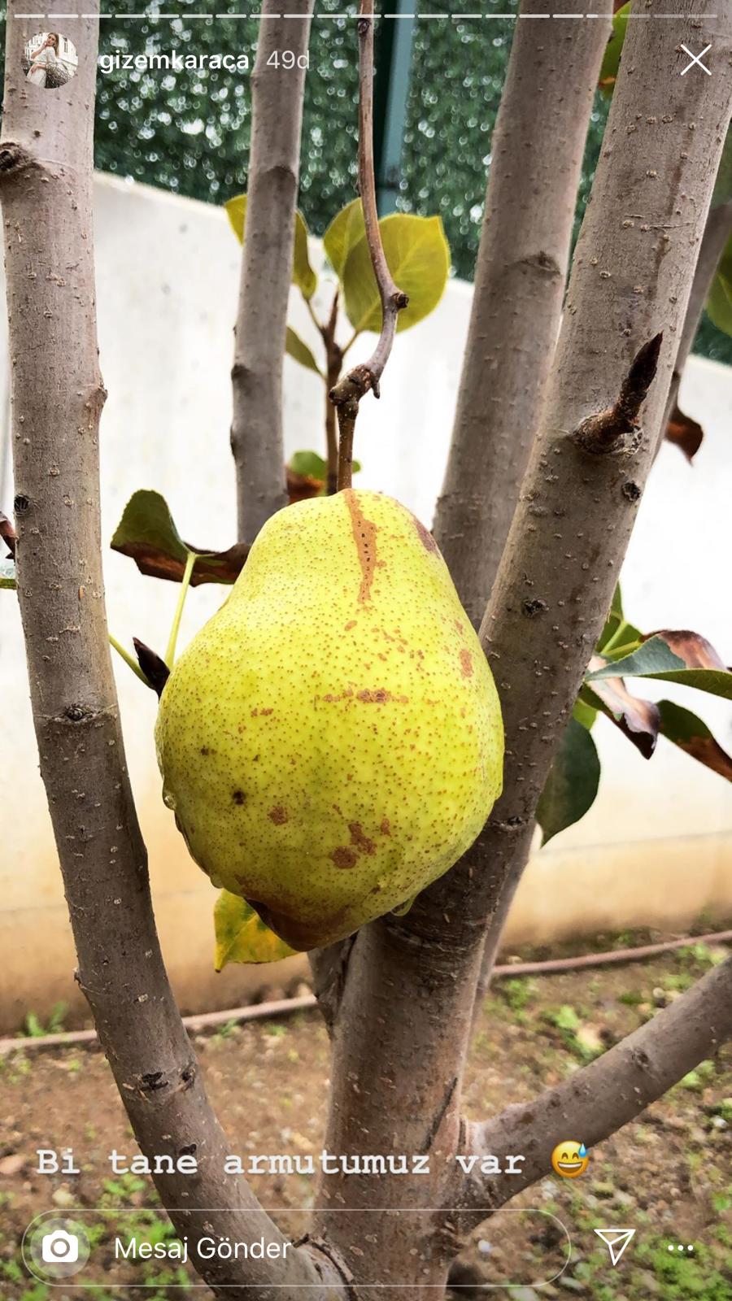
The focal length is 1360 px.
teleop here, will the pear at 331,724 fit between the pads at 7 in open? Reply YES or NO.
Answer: YES
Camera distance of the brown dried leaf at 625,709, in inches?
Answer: Maybe 14 in.
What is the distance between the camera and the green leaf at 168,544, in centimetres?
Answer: Depth: 41 cm.
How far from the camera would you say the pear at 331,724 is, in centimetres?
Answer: 27 cm, roughly.
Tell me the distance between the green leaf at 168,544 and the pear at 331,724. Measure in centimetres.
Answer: Estimated: 16 cm.
